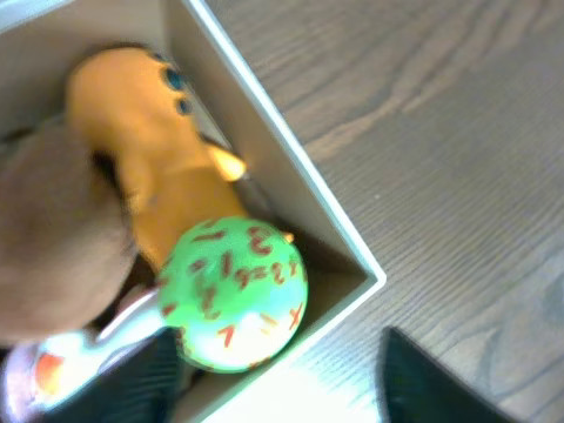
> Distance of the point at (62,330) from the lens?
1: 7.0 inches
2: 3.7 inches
1
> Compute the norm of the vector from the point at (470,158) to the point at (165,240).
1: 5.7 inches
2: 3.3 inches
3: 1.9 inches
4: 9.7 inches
4
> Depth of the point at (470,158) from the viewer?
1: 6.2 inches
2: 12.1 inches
2
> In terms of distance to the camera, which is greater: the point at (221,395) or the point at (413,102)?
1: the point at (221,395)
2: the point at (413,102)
2
